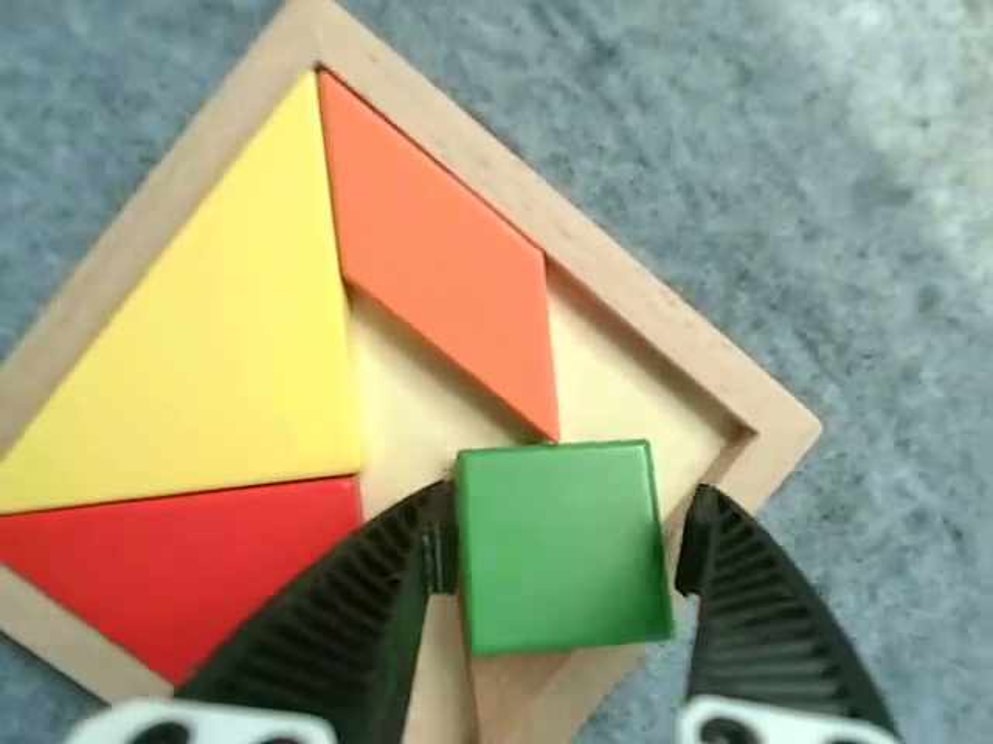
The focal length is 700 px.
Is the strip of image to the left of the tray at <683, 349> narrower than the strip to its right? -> no
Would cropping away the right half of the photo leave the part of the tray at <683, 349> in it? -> no
